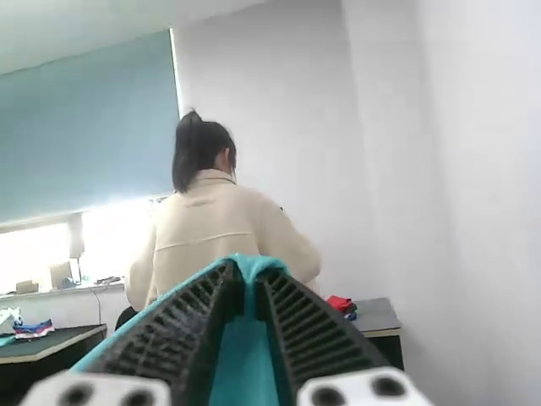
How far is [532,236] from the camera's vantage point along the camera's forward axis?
1.11m

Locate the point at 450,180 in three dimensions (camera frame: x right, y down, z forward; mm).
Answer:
(783, -77, 1627)

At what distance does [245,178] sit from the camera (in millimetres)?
1992

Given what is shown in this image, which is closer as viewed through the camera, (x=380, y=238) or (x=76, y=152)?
(x=380, y=238)

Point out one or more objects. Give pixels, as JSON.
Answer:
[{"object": "drawn window blind", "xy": [84, 126]}]

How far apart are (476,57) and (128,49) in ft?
5.91

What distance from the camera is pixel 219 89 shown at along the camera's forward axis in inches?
80.87

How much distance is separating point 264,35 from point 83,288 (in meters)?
1.76

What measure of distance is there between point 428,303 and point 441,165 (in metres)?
0.61

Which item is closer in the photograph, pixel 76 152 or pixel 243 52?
pixel 243 52

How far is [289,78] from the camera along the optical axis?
1.94 m

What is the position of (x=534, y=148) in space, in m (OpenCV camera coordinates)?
(0.740, -0.139, 1.057)

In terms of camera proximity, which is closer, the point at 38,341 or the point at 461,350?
the point at 461,350

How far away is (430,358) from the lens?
169.8 centimetres

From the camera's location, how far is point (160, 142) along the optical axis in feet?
7.05

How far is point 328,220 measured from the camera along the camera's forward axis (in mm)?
1866

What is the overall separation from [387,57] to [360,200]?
2.226ft

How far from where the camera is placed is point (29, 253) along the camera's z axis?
2408 millimetres
